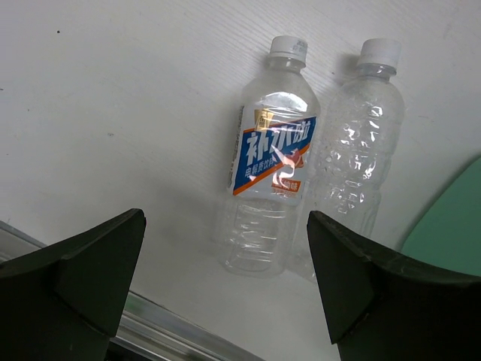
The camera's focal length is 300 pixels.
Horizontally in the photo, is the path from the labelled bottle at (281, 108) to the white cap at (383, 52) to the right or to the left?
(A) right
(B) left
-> A
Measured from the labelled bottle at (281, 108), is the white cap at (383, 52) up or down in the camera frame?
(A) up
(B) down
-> A
